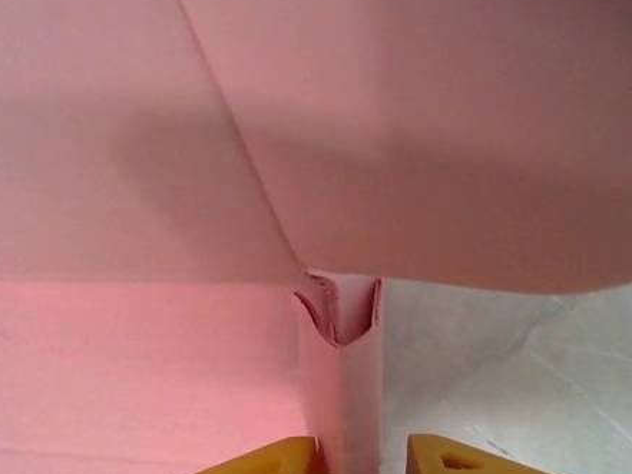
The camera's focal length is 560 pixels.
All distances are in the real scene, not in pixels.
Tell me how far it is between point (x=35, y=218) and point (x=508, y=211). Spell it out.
Ten centimetres
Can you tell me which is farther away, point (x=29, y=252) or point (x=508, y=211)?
Point (x=29, y=252)
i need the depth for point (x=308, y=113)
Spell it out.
Eleven centimetres
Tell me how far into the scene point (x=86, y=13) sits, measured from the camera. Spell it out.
Eleven centimetres
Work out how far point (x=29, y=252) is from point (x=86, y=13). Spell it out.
Five centimetres
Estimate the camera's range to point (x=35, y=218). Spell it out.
Thirteen centimetres
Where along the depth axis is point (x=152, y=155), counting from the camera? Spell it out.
Twelve centimetres
